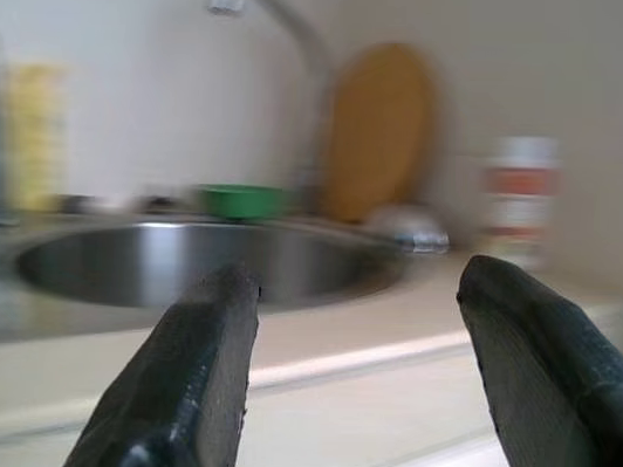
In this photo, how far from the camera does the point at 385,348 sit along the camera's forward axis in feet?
0.948

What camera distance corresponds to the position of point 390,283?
1.425 ft

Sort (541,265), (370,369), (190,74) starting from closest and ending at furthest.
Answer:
(370,369)
(541,265)
(190,74)

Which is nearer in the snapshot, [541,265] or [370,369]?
[370,369]

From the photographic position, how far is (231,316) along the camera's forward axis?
0.248 feet

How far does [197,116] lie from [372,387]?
626mm

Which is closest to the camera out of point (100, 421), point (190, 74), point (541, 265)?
point (100, 421)

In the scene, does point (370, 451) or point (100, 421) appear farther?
point (370, 451)

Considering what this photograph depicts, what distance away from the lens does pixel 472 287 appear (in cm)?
9.7

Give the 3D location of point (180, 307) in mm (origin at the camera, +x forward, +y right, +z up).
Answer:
(74, -20, -12)

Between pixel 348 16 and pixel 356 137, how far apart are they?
23.0 cm

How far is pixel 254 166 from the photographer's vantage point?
842 mm

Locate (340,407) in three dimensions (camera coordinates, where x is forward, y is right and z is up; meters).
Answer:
(0.272, 0.017, -0.101)

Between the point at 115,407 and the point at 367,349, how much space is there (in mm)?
238

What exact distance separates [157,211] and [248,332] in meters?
0.704

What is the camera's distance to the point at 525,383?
0.070 metres

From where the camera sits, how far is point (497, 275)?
0.091m

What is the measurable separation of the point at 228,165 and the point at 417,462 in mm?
617

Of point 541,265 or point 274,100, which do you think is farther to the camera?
point 274,100

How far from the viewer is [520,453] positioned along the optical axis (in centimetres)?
7.4

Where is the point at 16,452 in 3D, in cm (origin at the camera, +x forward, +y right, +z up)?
(18.8, -11.7, -8.7)

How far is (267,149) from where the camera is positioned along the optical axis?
33.28 inches

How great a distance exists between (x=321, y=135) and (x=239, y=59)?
18.7 centimetres
